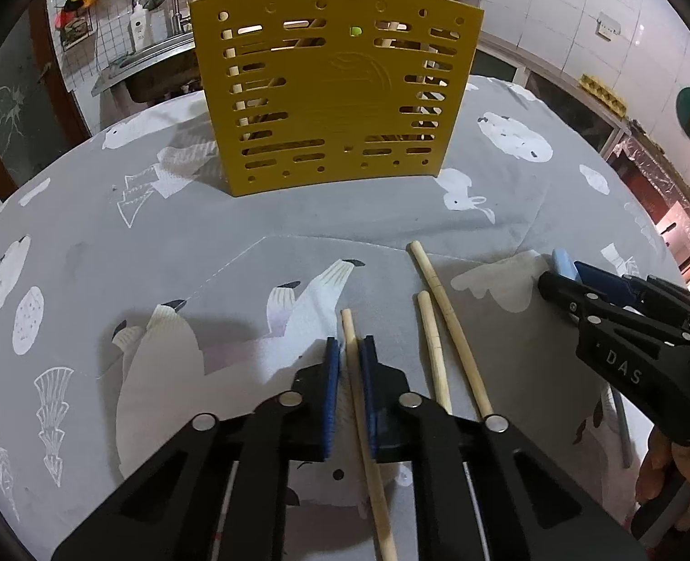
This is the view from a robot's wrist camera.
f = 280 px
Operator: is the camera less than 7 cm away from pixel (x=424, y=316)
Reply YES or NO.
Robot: NO.
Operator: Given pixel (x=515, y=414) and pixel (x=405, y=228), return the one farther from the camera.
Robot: Pixel (x=405, y=228).
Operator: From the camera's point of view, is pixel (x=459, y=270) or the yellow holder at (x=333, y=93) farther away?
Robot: Pixel (x=459, y=270).
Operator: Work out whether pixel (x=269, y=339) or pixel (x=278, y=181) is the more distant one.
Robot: Pixel (x=278, y=181).
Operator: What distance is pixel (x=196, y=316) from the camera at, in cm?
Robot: 12.9 cm.
